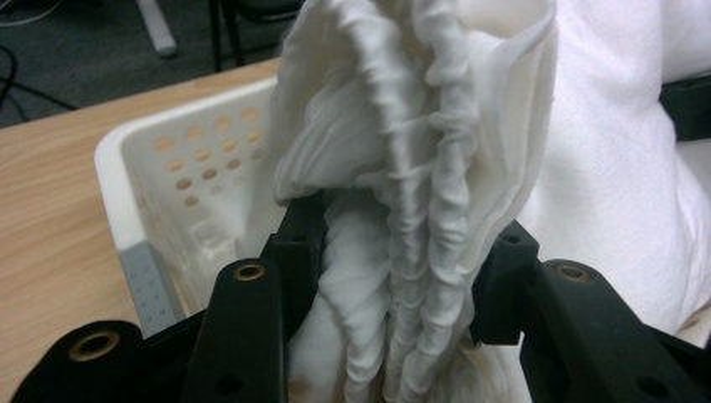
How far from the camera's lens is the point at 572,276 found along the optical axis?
72 mm

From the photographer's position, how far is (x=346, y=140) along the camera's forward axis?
80 millimetres

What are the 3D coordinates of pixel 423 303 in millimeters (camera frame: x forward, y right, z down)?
(75, 14, 21)

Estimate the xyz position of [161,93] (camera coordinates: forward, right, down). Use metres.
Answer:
(0.294, -0.158, -0.088)

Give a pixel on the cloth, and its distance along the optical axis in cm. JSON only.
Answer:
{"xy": [411, 192], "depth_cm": 6.9}

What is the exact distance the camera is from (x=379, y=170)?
7.8 cm

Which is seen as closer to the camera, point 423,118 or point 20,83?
point 423,118

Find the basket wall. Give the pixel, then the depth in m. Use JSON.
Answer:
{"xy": [180, 168], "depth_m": 0.194}

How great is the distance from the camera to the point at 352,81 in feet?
0.261

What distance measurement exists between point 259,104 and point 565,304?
0.569ft

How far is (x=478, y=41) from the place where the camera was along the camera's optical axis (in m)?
0.061

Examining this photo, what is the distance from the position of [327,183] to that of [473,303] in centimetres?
4.1

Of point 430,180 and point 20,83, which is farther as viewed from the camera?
point 20,83

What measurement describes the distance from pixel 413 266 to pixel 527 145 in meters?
0.031

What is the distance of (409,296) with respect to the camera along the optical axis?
0.247 ft

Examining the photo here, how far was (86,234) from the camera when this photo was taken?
0.222 metres

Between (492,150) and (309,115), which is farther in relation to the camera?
(309,115)

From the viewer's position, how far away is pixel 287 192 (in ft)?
0.309

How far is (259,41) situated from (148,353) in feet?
4.608
